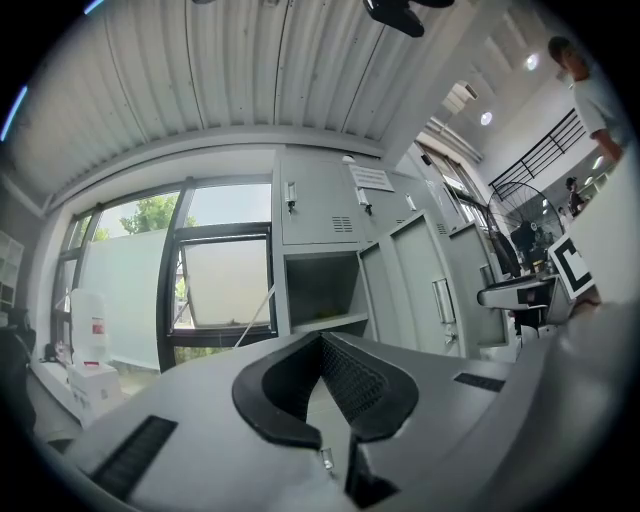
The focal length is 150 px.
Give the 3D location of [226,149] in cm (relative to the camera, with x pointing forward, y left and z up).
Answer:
(109.6, 87.6, 100.5)

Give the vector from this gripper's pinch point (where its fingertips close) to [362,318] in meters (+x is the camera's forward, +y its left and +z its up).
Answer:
(0.352, -0.129, -0.148)

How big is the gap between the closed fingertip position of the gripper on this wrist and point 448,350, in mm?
308

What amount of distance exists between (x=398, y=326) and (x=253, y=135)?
171.3 cm

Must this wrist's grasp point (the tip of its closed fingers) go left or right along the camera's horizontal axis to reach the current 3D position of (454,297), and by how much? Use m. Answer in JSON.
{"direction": "right", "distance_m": 0.247}

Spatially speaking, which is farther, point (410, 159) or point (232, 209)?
point (410, 159)

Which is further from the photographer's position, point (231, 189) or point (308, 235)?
point (231, 189)

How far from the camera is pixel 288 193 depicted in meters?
0.516

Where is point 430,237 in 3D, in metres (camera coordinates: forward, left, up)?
(0.281, -0.236, 0.042)

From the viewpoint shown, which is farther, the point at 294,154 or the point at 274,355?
the point at 294,154

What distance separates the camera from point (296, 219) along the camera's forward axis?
1.595ft

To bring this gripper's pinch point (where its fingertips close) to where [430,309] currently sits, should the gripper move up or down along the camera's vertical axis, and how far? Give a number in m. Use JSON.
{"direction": "down", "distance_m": 0.061}

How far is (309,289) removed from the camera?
0.797 meters

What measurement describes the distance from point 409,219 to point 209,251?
57.12 inches

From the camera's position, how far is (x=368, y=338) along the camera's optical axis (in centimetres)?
46.4

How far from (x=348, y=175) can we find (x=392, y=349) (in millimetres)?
700

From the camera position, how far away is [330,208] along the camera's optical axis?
1.748ft

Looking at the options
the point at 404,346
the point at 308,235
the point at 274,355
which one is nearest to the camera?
the point at 274,355

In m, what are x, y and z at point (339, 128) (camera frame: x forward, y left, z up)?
(1.326, -0.204, 1.383)

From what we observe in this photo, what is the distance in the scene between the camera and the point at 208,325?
3.520 ft

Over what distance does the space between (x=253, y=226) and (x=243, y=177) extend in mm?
672

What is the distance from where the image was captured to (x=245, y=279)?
3.892 ft

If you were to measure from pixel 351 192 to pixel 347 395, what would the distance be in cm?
63.5

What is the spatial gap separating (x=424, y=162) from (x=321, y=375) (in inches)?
114.35

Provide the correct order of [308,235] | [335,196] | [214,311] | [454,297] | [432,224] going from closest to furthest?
[454,297], [432,224], [308,235], [335,196], [214,311]

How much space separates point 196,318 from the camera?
3.470ft

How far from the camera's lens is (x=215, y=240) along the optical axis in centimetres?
115.0
